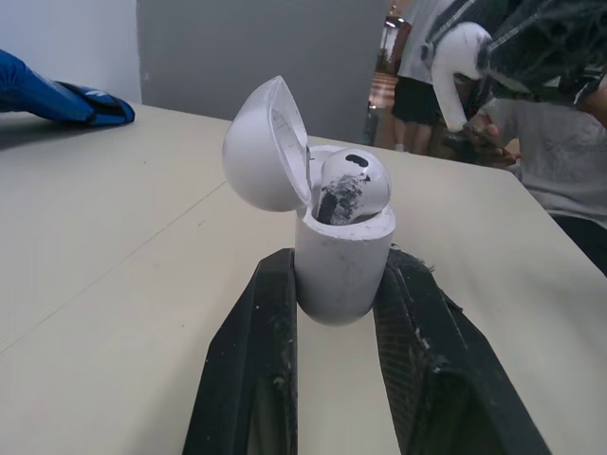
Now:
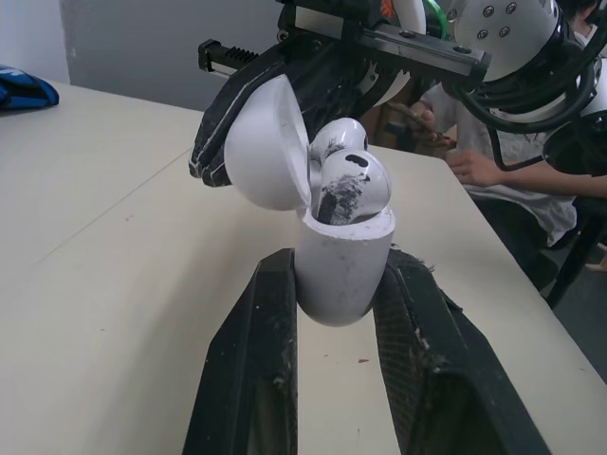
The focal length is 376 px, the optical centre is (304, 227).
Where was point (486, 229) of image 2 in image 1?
[558, 246]
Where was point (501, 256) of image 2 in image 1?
[578, 274]
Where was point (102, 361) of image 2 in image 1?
[180, 356]
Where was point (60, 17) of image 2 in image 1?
[137, 45]
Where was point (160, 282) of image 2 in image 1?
[230, 284]
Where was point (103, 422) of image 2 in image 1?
[183, 412]
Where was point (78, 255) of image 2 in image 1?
[155, 257]
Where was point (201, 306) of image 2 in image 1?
hidden
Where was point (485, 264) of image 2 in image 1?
[560, 282]
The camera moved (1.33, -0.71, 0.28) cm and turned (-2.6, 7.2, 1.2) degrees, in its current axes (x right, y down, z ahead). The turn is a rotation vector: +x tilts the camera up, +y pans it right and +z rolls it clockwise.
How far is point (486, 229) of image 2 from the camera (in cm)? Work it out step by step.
Same point in image 1: (558, 246)
Lens distortion: small
Corrected for the turn = (558, 246) rotated by (2.6, -7.2, -1.2) degrees = (494, 224)
Shift in x = 494 - 486 = 8 px, too small to triangulate
Depth by eye ≈ 43.0 cm
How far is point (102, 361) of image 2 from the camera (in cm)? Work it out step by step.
Same point in image 1: (180, 356)
Lens distortion: small
Corrected for the turn = (180, 356) rotated by (2.6, -7.2, -1.2) degrees = (130, 346)
Shift in x = 130 - 102 = 28 px
Pixels from centre = 130 - 304 = -174 px
Depth = (focal length * move right - pixels from centre * move ahead) / shift = (376 * 1.33 - (-174) * 0.28) / 28 = (500.08 - (-48.72)) / 28 = 548.8 / 28 = 19.6 cm
